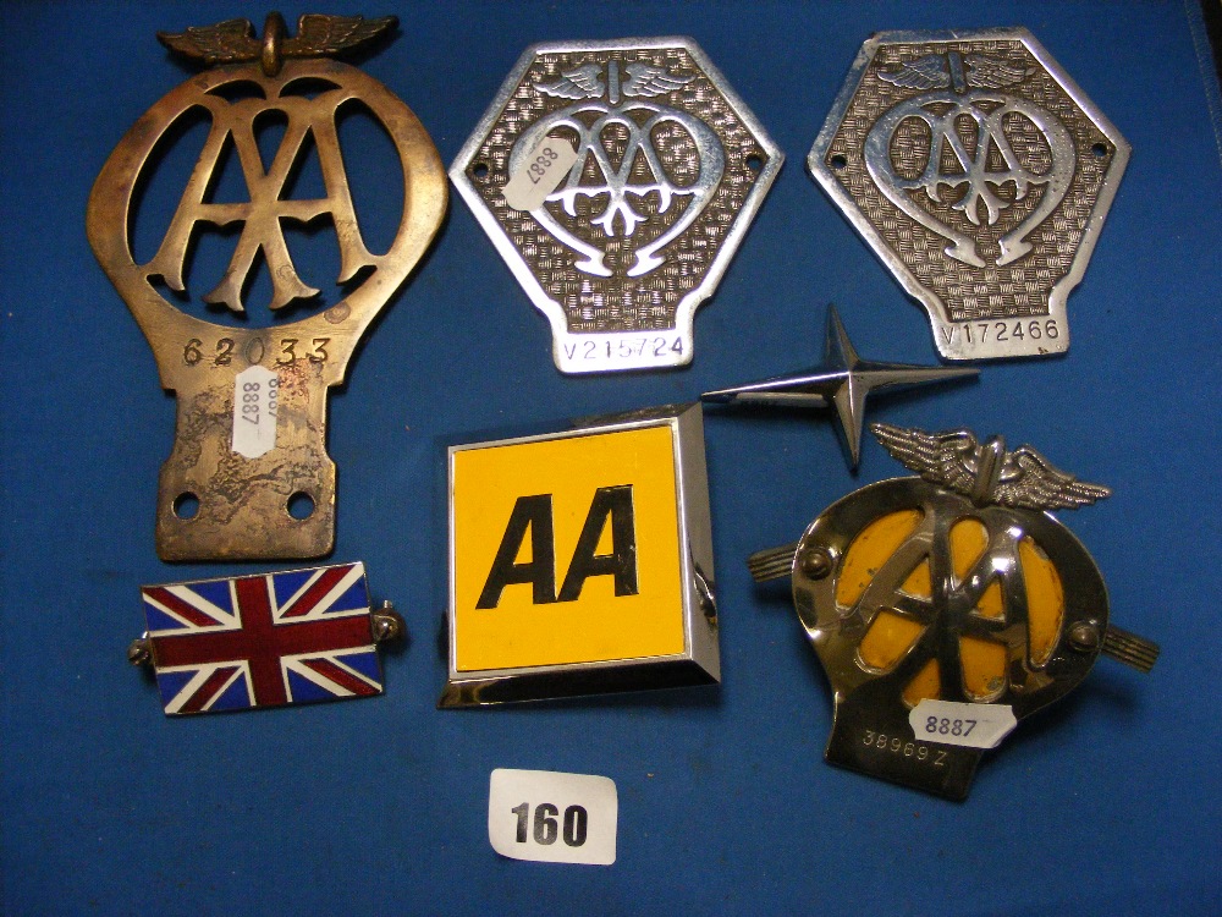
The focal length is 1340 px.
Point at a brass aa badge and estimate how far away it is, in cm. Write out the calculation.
Pixel: (278, 362)
Endpoints: (234, 556), (278, 14)
Size in the image = √((278 - 234)² + (556 - 14)²) = 544 px
True size ≈ 15.4 cm
Depth = focal length × true size / size in the image = 1340 × 15.4 / 544 = 37.9 cm
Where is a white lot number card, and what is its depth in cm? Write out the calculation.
Pixel: (552, 816)
Endpoints: (488, 806), (615, 825)
Size in the image = √((615 - 488)² + (825 - 806)²) = 128 px
True size ≈ 3.3 cm
Depth = focal length × true size / size in the image = 1340 × 3.3 / 128 = 34.5 cm
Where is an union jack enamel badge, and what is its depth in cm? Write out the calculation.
Pixel: (263, 638)
Endpoints: (128, 651), (402, 629)
Size in the image = √((402 - 128)² + (651 - 629)²) = 275 px
True size ≈ 7.3 cm
Depth = focal length × true size / size in the image = 1340 × 7.3 / 275 = 35.6 cm
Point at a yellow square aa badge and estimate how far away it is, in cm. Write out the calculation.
Pixel: (581, 561)
Endpoints: (483, 703), (691, 405)
Size in the image = √((691 - 483)² + (703 - 405)²) = 363 px
True size ≈ 9.3 cm
Depth = focal length × true size / size in the image = 1340 × 9.3 / 363 = 34.3 cm
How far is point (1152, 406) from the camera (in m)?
0.36
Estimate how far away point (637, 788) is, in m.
0.34
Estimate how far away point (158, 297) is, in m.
0.38
